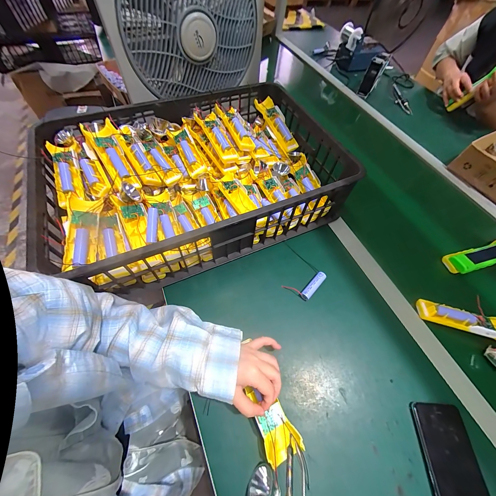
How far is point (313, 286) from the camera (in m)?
0.445
